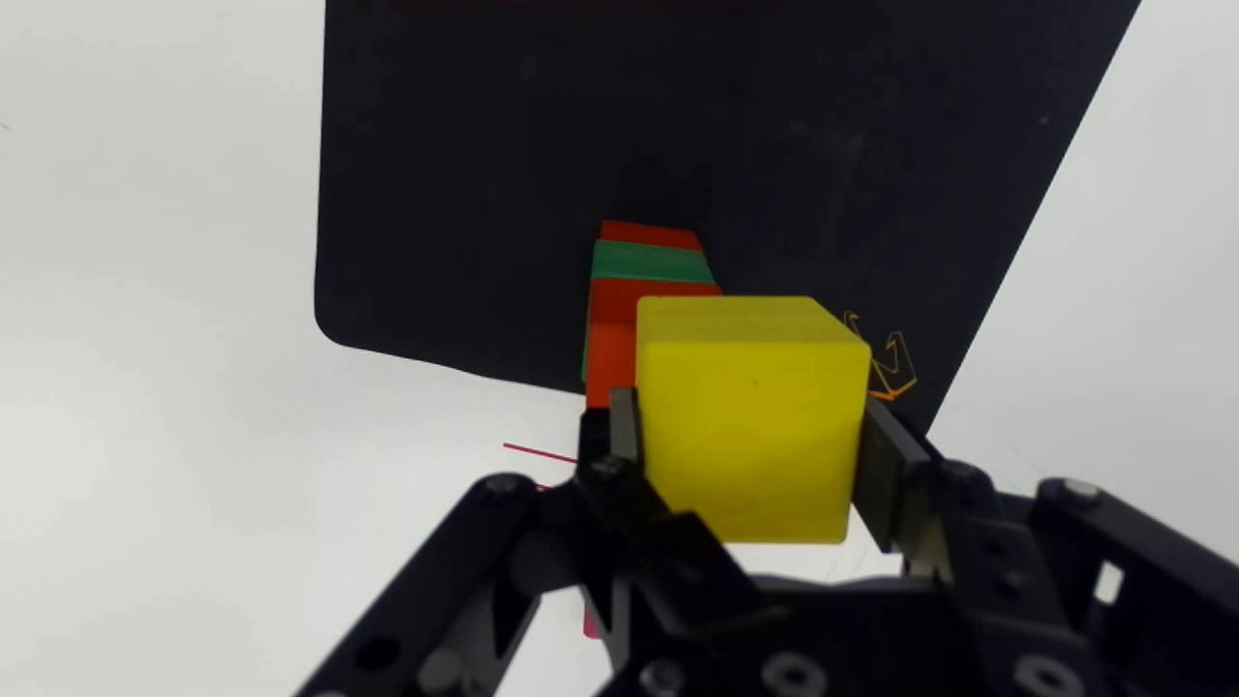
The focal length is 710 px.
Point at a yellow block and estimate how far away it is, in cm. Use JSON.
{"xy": [750, 361], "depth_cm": 15.3}
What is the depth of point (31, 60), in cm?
33.9
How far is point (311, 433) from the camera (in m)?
0.423
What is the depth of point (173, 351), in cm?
40.2
